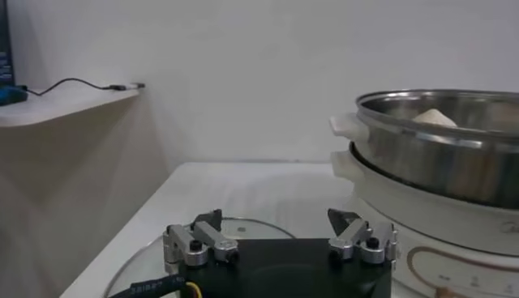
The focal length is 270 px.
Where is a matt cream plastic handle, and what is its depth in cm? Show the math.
Pixel: (349, 127)
Edges: (331, 127), (367, 127)
Size in the image = 367 − 331 = 36 px
True size ≈ 4.7 cm
Distance = focal length × true size ÷ size in the image = 270 × 4.7 ÷ 36 = 35.2 cm
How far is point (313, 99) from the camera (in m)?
0.68
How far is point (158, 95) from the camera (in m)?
0.71
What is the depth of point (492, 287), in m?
0.27
